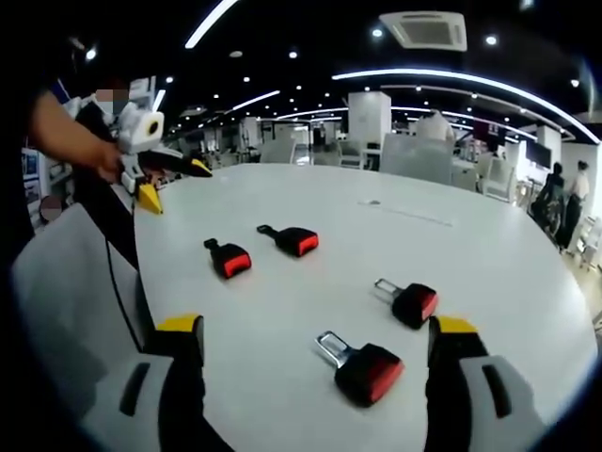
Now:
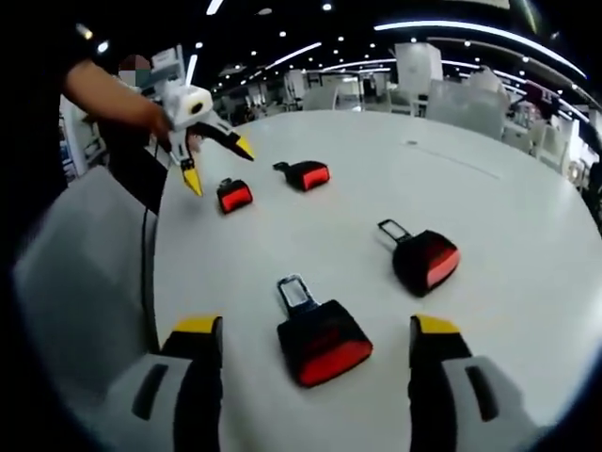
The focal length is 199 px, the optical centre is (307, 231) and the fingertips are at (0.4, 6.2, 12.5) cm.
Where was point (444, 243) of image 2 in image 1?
[427, 290]
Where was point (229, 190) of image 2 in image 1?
[228, 256]
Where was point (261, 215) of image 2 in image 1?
[264, 280]
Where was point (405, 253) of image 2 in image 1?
[401, 301]
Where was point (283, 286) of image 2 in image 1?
[322, 341]
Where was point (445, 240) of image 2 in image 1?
[427, 288]
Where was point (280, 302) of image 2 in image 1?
[322, 354]
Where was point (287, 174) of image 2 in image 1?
[276, 239]
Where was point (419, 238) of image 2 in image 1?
[408, 289]
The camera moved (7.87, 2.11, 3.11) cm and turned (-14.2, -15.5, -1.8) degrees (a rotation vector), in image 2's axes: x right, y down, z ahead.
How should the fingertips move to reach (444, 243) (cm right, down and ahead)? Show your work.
In image 1: (427, 290)
Lens distortion: too large to triangulate
Estimated depth ~ 13.5 cm
Right of the camera ~ 11.2 cm
Down from the camera ~ 1.0 cm
From the fingertips = (right, down, depth) - fingertips = (11.2, 1.0, 13.5) - (0.4, 6.2, 12.5) = (10.8, -5.2, 1.0) cm
Is that point where the fingertips would close? no
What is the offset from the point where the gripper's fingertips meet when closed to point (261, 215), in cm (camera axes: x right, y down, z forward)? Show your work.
In image 1: (264, 280)
Lens distortion: small
With the camera's turn undone = (264, 280) rotated by (14.2, 15.5, 1.8) degrees = (319, 228)
Disparity in x = 319 - 261 = 58 px
Pixels from centre = 319 - 307 = 12 px
Depth = (focal length * move right - pixels from centre * move ahead) / disparity = (199 * 7.87 - 12 * 3.11) / 58 = (1566.13 - 37.32) / 58 = 1528.81 / 58 = 26.4 cm
Right of the camera = (x - centre x) * depth / focal length = (261 - 307) * 26.4 / 199 = -6.1 cm
Down from the camera = (y - centre y) * depth / focal length = (215 - 231) * 26.4 / 199 = -2.1 cm
From the fingertips = (right, down, depth) - fingertips = (-6.1, -2.1, 26.4) - (0.4, 6.2, 12.5) = (-6.5, -8.3, 13.9) cm
Is that point where the fingertips would close? no
